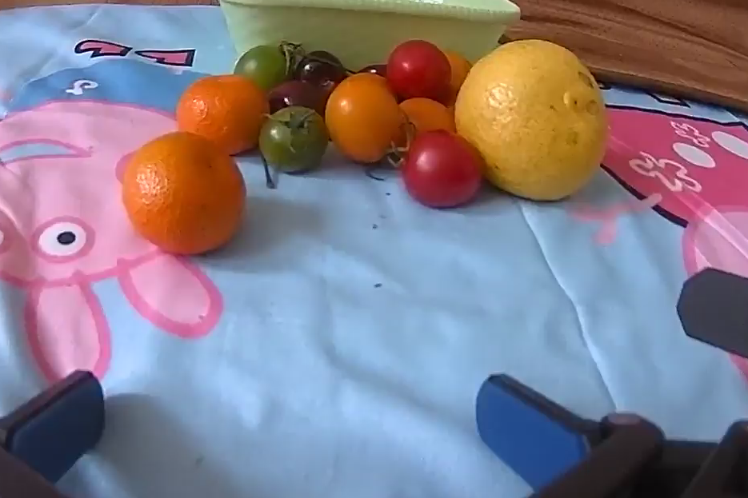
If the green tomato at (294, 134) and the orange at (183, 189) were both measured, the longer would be the orange.
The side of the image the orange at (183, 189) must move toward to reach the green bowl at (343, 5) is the right.
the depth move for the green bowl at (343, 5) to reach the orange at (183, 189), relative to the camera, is closer
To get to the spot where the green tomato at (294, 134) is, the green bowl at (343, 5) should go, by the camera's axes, 2 centimetres left, 7 centimetres down and 4 centimetres back.
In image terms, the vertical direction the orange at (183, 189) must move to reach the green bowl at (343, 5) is up.
